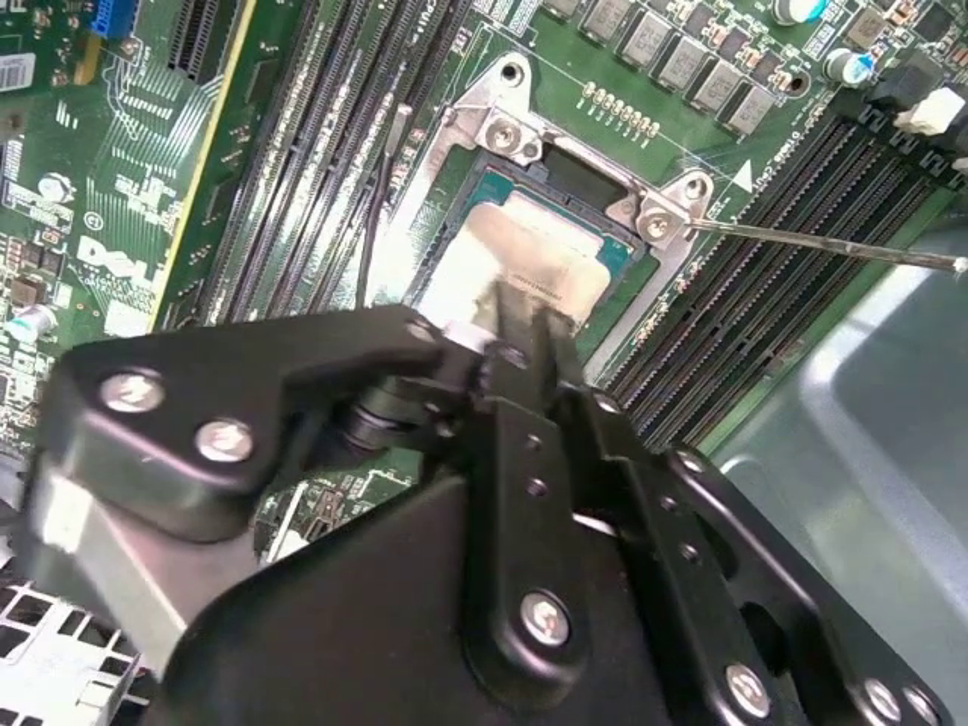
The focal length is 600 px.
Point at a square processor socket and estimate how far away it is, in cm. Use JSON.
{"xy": [519, 241], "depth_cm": 16.0}
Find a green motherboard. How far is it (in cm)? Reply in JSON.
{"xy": [206, 152], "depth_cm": 12.5}
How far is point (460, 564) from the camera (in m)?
0.075
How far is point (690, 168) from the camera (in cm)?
15.8
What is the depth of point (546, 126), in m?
0.151
